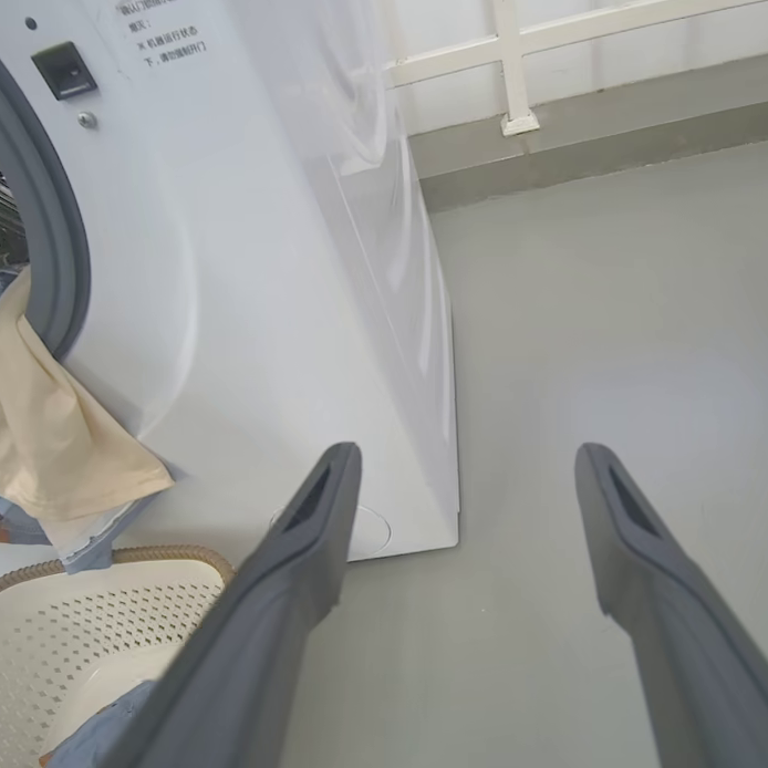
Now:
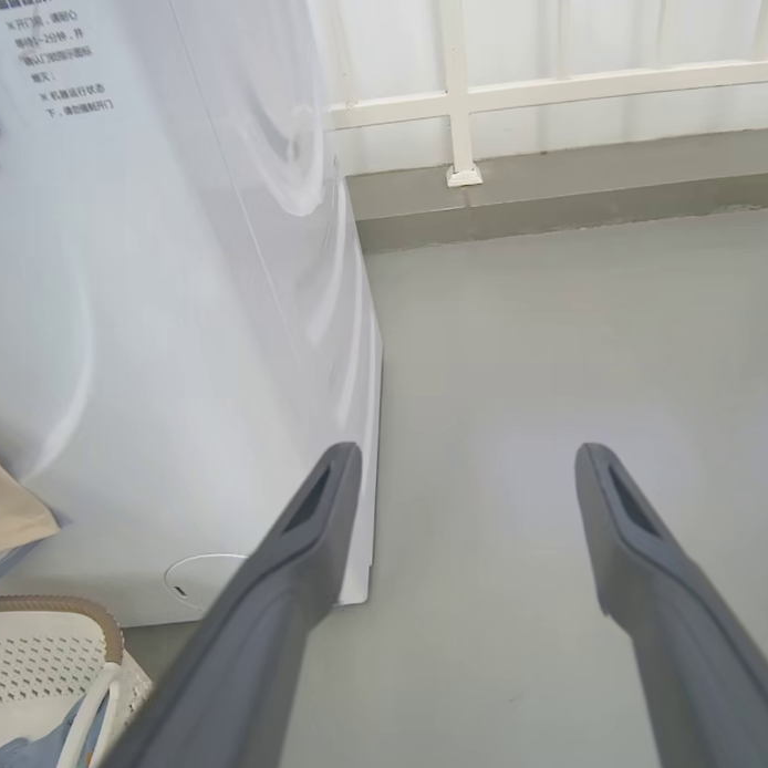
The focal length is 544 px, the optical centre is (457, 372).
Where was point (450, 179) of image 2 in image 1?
[506, 128]
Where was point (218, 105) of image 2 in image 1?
[298, 45]
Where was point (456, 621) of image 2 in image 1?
[551, 560]
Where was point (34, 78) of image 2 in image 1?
[132, 27]
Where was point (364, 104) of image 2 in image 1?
[415, 58]
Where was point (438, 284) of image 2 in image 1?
[502, 237]
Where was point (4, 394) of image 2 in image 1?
[116, 357]
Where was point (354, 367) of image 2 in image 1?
[431, 319]
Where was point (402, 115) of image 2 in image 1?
[453, 65]
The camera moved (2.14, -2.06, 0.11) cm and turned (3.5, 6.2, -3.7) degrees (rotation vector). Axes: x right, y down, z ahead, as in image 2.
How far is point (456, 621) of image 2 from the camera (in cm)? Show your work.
Same point in image 1: (551, 560)
Lens distortion: small
With the camera's turn undone = (551, 560) rotated by (-3.5, -6.2, 3.7) degrees = (479, 599)
Disparity in x = 479 − 456 = 23 px
Pixels from centre = 479 − 457 = 22 px
Depth = (focal length × move right − pixels from centre × move ahead) / disparity = (544 × 2.14 − 22 × 0.11) / 23 = (1164.16 − 2.42) / 23 = 1161.74 / 23 = 50.5 cm
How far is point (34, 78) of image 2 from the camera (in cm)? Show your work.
Same point in image 1: (132, 27)
Lens distortion: too large to triangulate
Depth ≈ 20.7 cm
